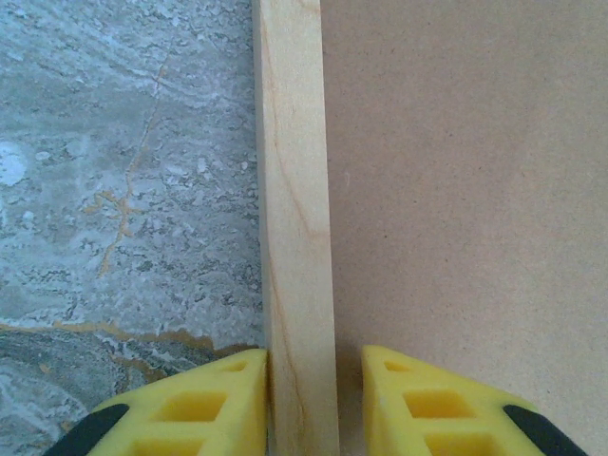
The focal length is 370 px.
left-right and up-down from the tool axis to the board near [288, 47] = 0.3 inches to the left, then 2.9 inches up
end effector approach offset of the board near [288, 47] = 1.1 inches
